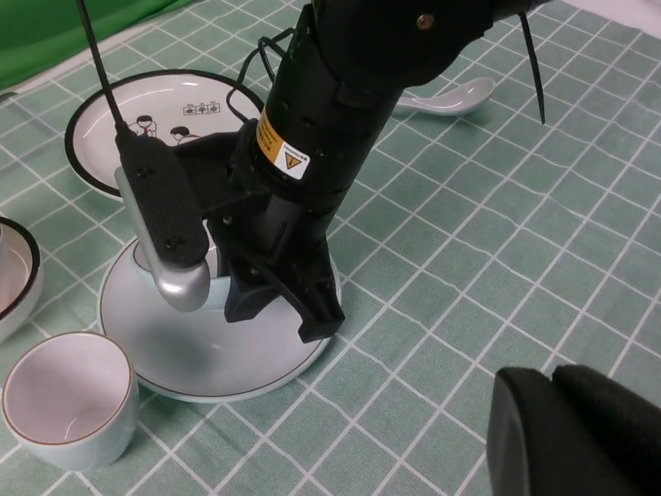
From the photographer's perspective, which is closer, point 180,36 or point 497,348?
point 497,348

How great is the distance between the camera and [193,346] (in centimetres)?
44.8

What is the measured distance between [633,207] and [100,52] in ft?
1.867

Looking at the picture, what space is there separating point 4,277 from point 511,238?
0.399 m

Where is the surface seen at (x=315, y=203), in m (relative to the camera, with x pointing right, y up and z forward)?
(-0.008, 0.023, 0.321)

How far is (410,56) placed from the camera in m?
0.251

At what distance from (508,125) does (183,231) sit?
0.448 m

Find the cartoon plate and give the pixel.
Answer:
(162, 118)

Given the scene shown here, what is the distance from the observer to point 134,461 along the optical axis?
1.305 ft

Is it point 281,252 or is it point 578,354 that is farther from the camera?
point 578,354

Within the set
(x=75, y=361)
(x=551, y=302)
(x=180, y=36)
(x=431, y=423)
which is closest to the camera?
(x=75, y=361)

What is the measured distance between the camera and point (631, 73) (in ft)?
2.341

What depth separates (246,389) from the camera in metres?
0.418

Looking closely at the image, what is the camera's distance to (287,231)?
13.04 inches

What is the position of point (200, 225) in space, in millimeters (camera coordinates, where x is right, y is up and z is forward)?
(-62, 11, 294)

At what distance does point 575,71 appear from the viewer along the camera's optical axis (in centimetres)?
71.2

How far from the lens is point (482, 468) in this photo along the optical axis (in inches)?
16.14

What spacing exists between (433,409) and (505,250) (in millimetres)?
167

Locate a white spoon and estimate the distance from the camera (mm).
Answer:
(451,97), 645 mm
